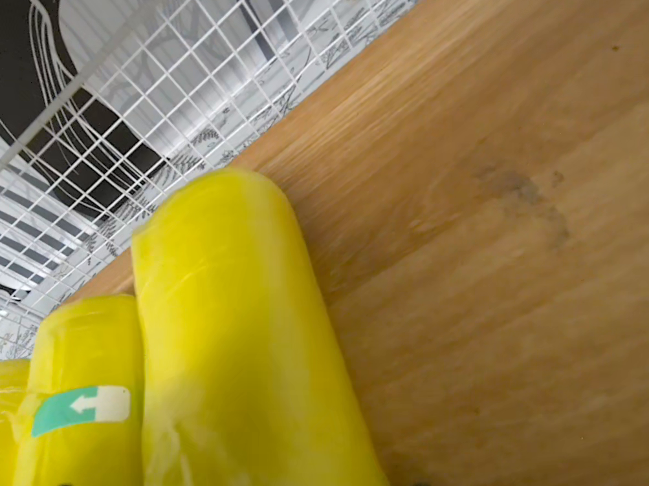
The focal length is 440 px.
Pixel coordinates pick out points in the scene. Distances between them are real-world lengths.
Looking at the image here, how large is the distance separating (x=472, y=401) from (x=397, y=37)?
0.133 metres

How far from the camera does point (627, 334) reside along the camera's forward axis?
0.337ft

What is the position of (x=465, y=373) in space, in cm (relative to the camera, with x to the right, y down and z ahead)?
(3.2, 3.0, 11.2)

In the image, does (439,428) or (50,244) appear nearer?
(439,428)

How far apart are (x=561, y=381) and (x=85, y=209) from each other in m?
0.300

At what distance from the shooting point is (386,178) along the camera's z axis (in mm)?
152

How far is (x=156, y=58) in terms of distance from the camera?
25.9 cm

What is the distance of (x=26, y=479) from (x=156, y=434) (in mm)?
44

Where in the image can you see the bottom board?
(567, 276)

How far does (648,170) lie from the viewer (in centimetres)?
11.7

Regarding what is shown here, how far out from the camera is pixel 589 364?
4.05 inches

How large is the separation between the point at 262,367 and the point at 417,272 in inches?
2.31

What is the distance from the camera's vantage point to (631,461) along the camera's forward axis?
0.092 metres

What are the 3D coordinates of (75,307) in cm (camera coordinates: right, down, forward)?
(-8.3, 2.0, 13.1)

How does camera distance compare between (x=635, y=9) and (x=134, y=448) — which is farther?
(x=635, y=9)

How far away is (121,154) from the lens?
0.282 metres

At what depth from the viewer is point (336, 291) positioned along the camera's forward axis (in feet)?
0.456

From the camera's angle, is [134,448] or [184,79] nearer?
[134,448]
